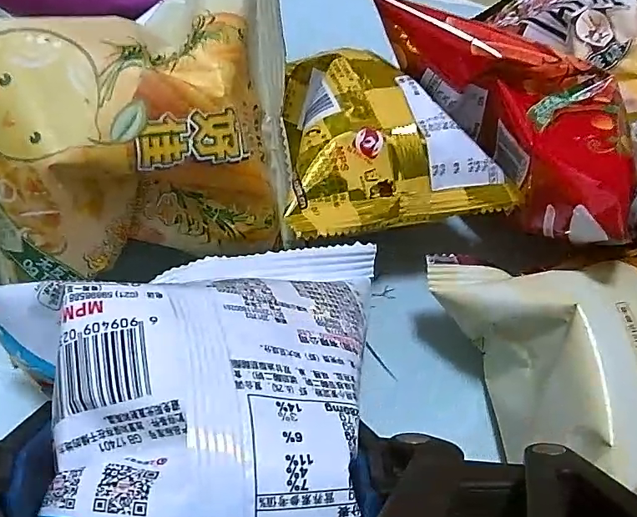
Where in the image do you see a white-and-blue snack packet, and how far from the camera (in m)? (204, 402), 0.112 m
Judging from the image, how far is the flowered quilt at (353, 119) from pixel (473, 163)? I don't see a flowered quilt.
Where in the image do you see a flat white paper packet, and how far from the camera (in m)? I can't tell, because I don't see any flat white paper packet.
